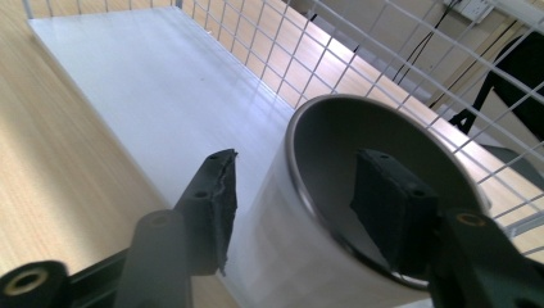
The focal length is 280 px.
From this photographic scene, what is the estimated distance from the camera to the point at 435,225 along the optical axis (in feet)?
0.234

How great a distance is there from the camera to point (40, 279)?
0.051m

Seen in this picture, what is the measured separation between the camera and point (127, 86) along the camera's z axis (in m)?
0.234

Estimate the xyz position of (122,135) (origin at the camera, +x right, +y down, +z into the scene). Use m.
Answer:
(-0.108, -0.013, 0.202)

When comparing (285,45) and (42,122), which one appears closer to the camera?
(42,122)

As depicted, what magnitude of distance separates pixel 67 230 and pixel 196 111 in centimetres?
12.5

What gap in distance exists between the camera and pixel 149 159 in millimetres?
196

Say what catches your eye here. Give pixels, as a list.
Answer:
- metal cup [334, 135]

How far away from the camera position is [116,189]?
0.191m

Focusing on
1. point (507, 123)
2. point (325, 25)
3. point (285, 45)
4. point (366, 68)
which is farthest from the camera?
point (325, 25)

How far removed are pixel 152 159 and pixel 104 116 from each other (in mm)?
53

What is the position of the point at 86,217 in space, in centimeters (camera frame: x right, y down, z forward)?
(-11.6, 4.0, 17.4)

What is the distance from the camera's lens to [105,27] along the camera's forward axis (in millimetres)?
276

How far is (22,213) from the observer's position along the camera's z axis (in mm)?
165

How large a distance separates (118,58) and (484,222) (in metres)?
0.287

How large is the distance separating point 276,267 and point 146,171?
116 mm

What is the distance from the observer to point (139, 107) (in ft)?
0.734

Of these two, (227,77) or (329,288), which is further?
(227,77)
